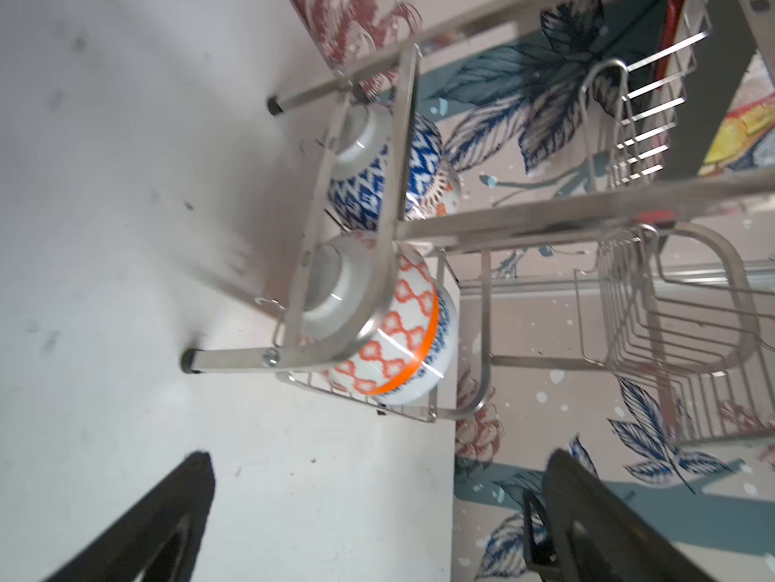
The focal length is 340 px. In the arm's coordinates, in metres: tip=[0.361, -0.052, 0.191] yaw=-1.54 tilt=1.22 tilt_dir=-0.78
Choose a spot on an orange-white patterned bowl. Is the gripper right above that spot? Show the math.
Orange-white patterned bowl: pixel (396, 367)
Spot straight below the gripper: (50, 421)
Offset right in the image ≈ 0.121 m
Offset up in the image ≈ 0.022 m
Image right, in the arm's axes = (cos(yaw), sin(yaw)) = (cos(-1.54), sin(-1.54)) = (0.031, -1.000)
Image up, in the arm's axes = (-sin(yaw), cos(yaw)) = (1.000, 0.031)
Move = offset right · image right + offset up · image up = 0.121 · (0.031, -1.000) + 0.022 · (1.000, 0.031) = (0.026, -0.120) m
New position = tip + move = (0.361, -0.052) + (0.026, -0.120) = (0.387, -0.172) m
Distance to move = √(0.026² + (-0.120)²) = 0.123 m
Lined up (within 0.02 m)? 0.123 ≥ 0.02, so no
